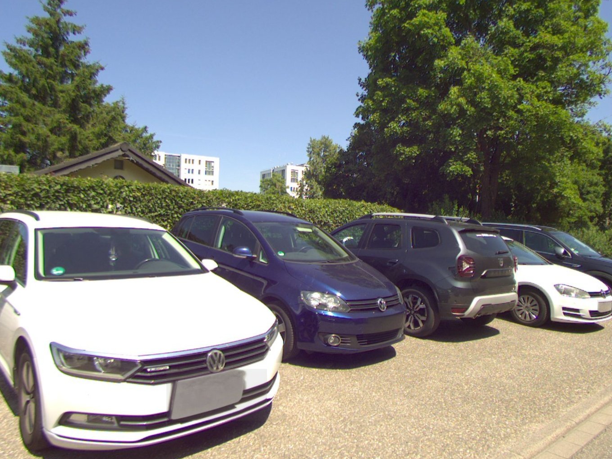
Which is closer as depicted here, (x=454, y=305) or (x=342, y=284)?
(x=342, y=284)

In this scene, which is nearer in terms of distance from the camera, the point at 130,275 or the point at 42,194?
the point at 130,275

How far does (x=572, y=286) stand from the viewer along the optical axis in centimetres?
728

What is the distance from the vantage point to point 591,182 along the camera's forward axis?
50.8 meters

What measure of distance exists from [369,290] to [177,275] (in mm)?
2126

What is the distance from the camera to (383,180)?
77.7 ft

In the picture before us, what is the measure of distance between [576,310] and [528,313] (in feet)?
2.30

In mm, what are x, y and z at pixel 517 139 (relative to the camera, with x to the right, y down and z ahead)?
(8757, -3574, 18926)

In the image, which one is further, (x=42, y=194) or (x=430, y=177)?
(x=430, y=177)

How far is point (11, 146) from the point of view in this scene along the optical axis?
18481 millimetres

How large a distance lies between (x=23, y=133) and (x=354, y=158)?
1631 centimetres

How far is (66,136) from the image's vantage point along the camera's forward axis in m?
19.2

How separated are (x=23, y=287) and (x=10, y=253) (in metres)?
2.04

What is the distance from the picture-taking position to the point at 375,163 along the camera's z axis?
19203 mm

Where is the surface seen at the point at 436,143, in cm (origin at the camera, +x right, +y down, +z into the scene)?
(501, -316, 1747)

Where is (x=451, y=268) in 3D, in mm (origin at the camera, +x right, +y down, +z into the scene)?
(1914, 491, 5968)

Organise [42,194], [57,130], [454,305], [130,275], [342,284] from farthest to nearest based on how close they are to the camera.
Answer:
[57,130]
[42,194]
[454,305]
[342,284]
[130,275]

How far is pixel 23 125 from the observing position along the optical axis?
1829 centimetres

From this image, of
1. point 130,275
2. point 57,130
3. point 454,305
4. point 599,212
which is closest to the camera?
point 130,275

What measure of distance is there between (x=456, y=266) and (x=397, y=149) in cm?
1230

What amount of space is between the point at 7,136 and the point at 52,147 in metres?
1.85

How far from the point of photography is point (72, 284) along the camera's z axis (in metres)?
3.16

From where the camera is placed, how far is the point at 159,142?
29744 mm
